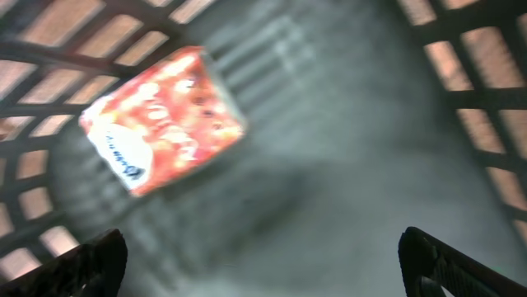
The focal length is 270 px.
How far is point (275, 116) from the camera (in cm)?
16.1
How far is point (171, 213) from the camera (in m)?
0.178
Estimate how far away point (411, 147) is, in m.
0.157
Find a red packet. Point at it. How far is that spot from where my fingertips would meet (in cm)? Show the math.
Where the fingertips would meet: pixel (261, 243), depth ~ 9.5 cm
Red packet: pixel (160, 126), depth ~ 13.5 cm
Forward = object depth - fingertip depth = 13.5 - 9.5 = 4.0 cm
Right of the fingertips ~ -5.2 cm
Down from the fingertips ~ -4.5 cm
Straight-line distance = sqrt(forward**2 + right**2 + down**2) = sqrt(4.0**2 + (-5.2)**2 + (-4.5)**2) = 8.0 cm
